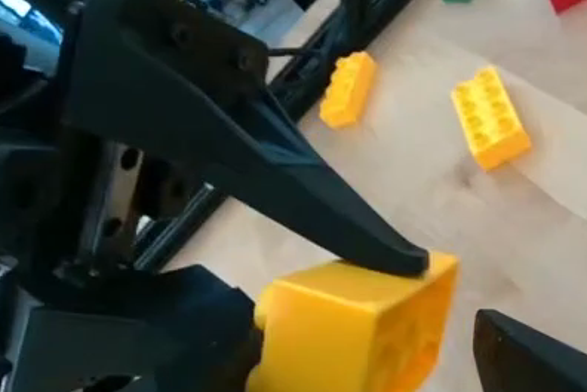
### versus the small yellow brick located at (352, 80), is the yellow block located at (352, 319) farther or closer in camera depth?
closer

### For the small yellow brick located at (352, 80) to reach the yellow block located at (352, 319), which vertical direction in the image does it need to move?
down

